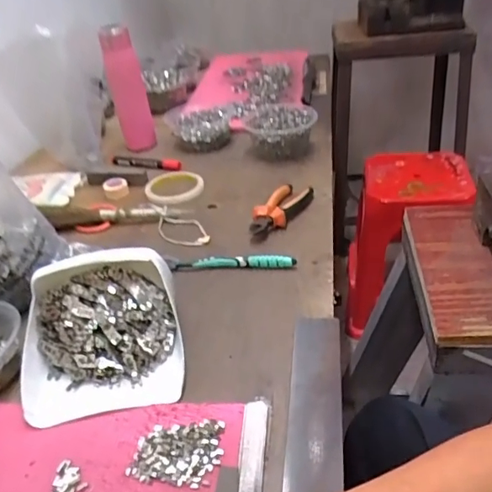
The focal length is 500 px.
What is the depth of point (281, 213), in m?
0.735
